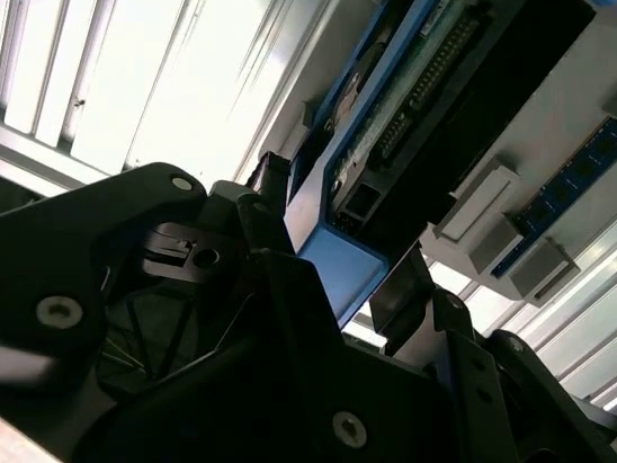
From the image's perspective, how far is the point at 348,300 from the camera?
0.119 m

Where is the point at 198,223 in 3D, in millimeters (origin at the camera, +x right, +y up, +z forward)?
(-26, 2, 107)

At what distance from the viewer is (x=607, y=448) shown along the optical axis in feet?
0.309

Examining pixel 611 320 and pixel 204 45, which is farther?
pixel 611 320

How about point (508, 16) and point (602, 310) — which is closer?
point (508, 16)

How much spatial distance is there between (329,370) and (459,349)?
0.127 feet

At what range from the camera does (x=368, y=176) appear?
0.107 metres

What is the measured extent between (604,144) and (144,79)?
251 millimetres

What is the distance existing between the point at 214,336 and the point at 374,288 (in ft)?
0.143

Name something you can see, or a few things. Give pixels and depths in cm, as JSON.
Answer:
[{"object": "disk", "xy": [419, 94], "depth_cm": 10.0}]

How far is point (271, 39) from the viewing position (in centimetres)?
23.5

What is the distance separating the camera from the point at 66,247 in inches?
2.95

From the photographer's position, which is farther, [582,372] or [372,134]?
[582,372]

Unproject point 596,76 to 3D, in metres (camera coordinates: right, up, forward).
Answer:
(0.149, 0.081, 0.231)

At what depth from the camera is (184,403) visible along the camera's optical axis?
6.6 cm

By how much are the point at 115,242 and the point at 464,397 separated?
73 millimetres

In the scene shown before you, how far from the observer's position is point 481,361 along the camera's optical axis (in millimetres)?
97

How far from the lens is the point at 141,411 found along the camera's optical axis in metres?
0.063
